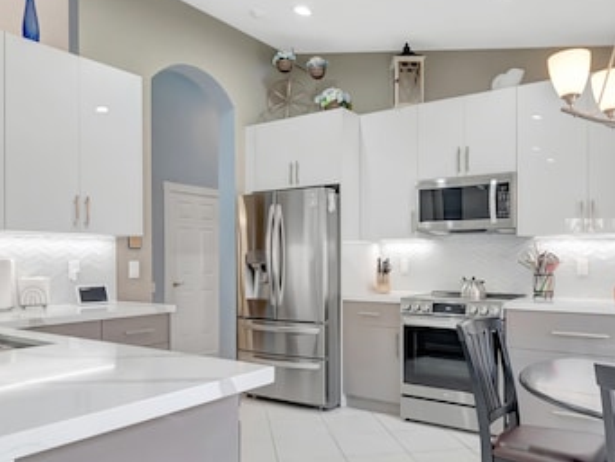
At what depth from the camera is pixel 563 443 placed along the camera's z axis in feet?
7.05

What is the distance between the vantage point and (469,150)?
4.16 m

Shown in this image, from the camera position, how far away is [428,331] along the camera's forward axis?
4.02m

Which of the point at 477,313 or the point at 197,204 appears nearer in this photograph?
the point at 477,313

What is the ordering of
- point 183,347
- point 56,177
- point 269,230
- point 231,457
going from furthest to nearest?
point 183,347 → point 269,230 → point 56,177 → point 231,457

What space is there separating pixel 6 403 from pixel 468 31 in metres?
4.16

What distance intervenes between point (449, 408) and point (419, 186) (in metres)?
1.67

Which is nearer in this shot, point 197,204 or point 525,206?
point 525,206

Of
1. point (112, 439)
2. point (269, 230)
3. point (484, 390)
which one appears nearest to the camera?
point (112, 439)

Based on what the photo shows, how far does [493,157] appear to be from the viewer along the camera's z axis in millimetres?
4055

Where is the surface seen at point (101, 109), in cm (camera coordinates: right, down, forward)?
(-124, -73, 353)

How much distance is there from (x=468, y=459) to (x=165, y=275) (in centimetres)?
344

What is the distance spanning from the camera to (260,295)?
15.4ft

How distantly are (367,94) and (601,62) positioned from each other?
6.04 feet

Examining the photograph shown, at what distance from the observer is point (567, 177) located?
12.3 feet

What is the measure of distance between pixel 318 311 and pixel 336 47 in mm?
2255

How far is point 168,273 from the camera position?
5.67 meters

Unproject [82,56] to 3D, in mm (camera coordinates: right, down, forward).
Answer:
(-1380, -1059, 3615)

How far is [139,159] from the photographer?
12.4 feet

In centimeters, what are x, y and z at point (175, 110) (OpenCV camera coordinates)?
(-136, -123, 605)

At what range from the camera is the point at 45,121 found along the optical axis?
3229 millimetres

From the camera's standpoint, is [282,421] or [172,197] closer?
[282,421]

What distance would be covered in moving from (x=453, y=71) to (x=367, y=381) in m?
2.63
